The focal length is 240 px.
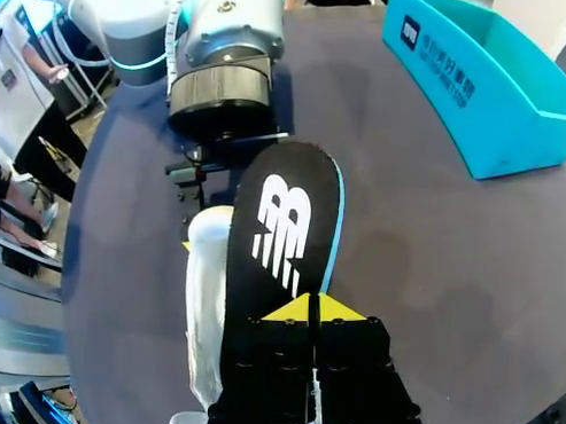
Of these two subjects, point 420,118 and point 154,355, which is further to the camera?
point 420,118

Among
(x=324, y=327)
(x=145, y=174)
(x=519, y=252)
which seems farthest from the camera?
(x=145, y=174)

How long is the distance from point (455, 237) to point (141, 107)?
0.554 metres

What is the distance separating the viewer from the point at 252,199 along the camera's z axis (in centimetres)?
12.6

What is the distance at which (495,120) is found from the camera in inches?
6.86

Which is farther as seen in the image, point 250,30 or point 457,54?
point 457,54

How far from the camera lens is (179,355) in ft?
0.694

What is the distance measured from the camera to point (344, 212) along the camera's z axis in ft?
0.817

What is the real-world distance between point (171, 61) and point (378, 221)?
266mm

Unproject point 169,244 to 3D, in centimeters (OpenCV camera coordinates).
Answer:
(-13.6, 3.9, 26.3)

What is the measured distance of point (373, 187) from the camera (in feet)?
0.839

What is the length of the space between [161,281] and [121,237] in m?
0.097

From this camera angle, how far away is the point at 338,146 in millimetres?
283

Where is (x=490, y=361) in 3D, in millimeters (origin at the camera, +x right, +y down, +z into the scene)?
(222, 174, 153)

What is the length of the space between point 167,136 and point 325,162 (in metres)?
0.314

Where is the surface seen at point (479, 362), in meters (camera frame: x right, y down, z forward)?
(0.204, 0.170, 0.157)

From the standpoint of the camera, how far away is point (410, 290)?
0.207 m

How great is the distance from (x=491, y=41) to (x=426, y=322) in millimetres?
633

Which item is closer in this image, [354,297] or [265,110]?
[265,110]

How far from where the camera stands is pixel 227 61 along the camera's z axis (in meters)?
0.162

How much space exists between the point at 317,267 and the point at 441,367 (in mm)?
202

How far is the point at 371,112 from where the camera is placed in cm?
29.9

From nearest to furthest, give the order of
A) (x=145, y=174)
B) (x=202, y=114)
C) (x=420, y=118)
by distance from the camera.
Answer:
(x=202, y=114) < (x=420, y=118) < (x=145, y=174)
